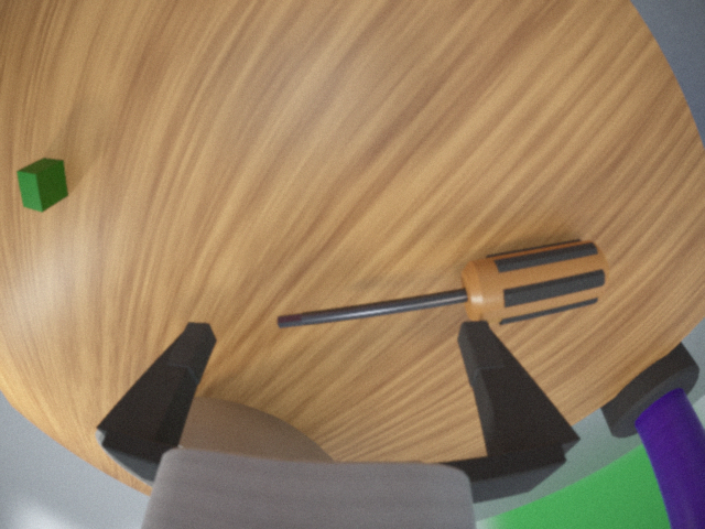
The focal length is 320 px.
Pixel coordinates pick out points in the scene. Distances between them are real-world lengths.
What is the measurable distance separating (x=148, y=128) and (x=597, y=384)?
269 millimetres

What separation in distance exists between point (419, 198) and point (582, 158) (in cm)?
6.1

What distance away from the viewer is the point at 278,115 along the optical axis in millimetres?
87

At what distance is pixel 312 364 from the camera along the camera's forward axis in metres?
0.146

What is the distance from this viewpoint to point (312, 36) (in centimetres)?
7.4

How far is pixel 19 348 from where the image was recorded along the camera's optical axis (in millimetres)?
193

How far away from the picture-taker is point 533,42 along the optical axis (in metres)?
0.068

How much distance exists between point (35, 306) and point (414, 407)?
10.59 inches

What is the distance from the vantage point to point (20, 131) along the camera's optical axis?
0.083m

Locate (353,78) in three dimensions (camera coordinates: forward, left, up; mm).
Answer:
(80, 0, 53)

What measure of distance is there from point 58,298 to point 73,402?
0.662 feet

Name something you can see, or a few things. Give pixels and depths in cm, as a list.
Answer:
- cube (42, 184): 8.4 cm
- screwdriver (498, 288): 9.2 cm

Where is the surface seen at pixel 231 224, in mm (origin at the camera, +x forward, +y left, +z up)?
(108, 43, 14)

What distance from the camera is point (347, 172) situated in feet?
0.315

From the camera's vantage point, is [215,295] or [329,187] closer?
[329,187]

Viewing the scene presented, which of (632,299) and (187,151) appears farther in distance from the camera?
(632,299)

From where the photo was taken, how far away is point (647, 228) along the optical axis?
9.6 cm
